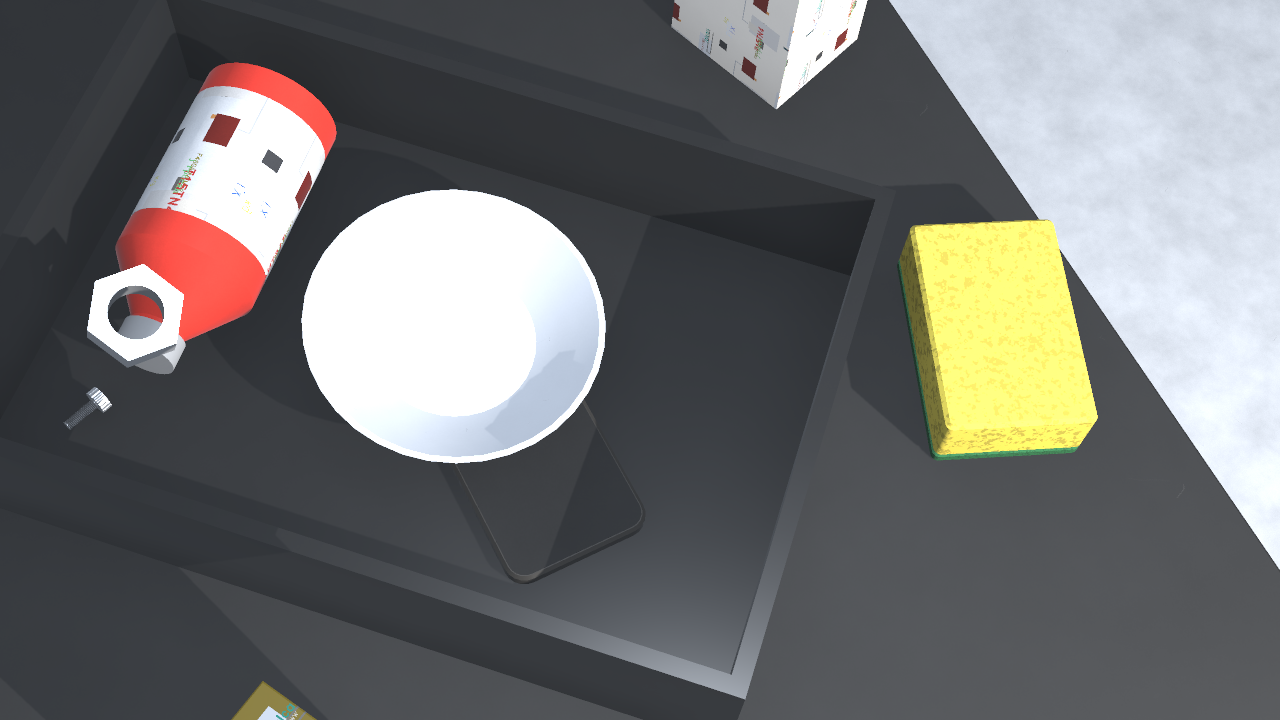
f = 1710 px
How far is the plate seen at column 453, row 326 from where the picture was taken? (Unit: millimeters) 829 mm
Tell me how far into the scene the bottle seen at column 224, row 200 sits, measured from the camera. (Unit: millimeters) 797 mm
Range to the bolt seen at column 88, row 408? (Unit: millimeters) 809 mm
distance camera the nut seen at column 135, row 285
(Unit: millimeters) 763 mm
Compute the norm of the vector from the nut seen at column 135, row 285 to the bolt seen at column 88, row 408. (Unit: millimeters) 81 mm
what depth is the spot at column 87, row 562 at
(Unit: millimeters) 785 mm
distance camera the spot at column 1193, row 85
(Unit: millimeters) 1967 mm
